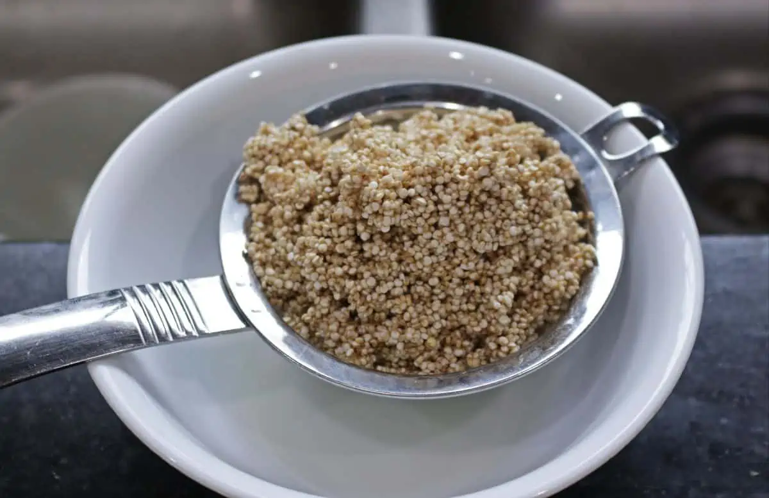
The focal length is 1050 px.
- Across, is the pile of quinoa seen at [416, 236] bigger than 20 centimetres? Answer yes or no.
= no
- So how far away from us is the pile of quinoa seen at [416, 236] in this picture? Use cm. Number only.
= 27.8
